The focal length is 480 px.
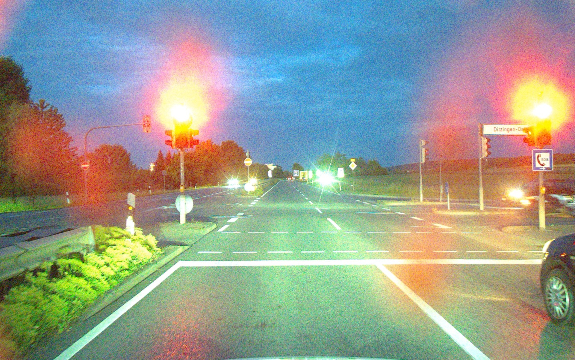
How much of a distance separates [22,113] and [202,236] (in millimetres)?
29659

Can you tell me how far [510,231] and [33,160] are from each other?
3412 cm

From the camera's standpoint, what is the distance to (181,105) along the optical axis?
14620 mm

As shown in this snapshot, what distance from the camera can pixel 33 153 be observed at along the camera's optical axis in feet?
115

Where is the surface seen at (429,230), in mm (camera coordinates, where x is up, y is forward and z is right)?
(-1527, 14634, 4140)

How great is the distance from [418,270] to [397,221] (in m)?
9.68

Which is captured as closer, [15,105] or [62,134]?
[15,105]

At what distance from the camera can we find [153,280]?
284 inches

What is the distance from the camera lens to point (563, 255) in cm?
508

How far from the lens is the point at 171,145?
1448 cm

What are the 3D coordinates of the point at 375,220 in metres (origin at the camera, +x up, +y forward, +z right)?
(-1.52, 18.02, 3.12)

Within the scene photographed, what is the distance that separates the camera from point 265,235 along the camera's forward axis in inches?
516

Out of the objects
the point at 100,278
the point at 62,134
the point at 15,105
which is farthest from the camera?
the point at 62,134

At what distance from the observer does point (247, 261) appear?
8.83 meters

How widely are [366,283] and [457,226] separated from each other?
9.68 meters

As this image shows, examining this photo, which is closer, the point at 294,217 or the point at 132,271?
the point at 132,271

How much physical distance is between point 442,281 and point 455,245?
4.31 m

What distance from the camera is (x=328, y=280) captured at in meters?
7.24

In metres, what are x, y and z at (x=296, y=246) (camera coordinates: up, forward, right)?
(-1.48, 10.81, 0.09)

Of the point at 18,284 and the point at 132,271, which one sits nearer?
the point at 18,284

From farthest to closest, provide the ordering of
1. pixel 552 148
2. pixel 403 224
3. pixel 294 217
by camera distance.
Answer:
pixel 294 217 > pixel 403 224 > pixel 552 148

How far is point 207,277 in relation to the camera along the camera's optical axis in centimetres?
747

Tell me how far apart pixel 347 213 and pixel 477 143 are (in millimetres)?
6782
